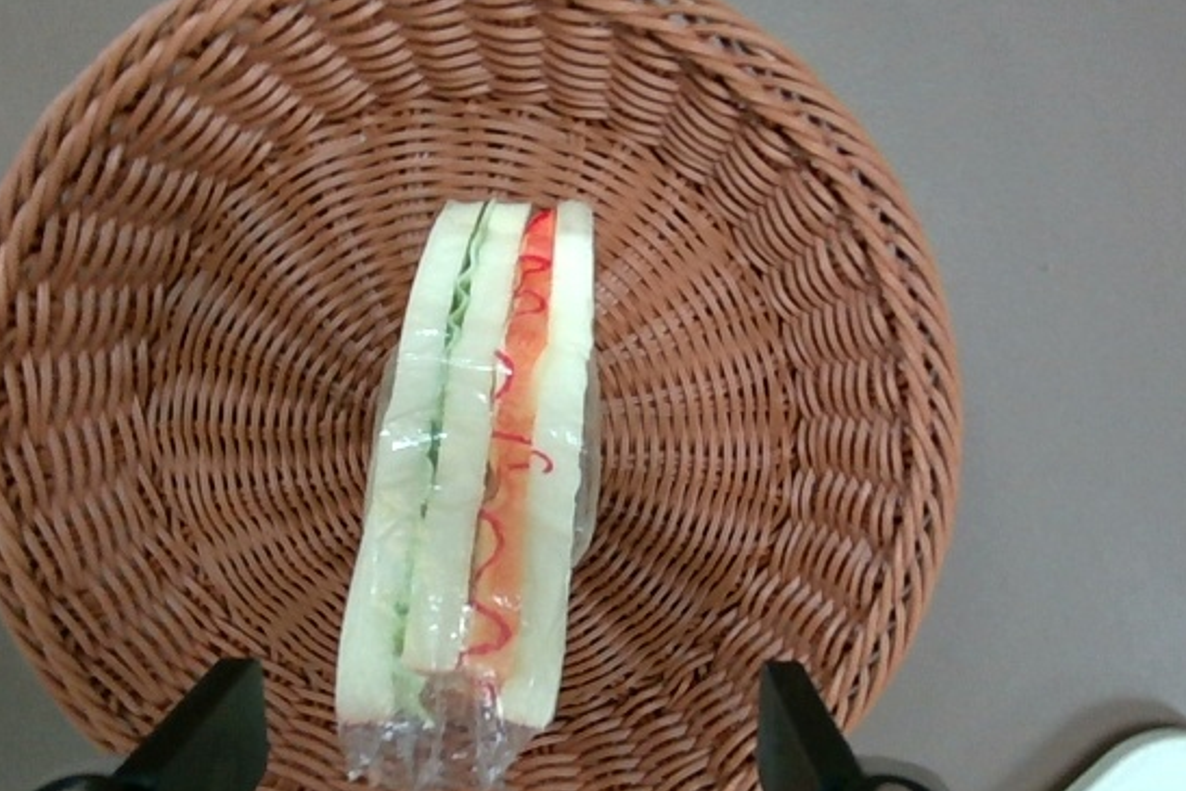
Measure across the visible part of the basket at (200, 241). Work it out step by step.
Actual size ≈ 28.8 cm
Edge pixels: (50, 107), (864, 708)
Apparent size = √((864 - 50)² + (708 - 107)²) = 1012 px
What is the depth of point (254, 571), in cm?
29.4
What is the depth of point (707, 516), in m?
0.29
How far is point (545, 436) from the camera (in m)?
0.20
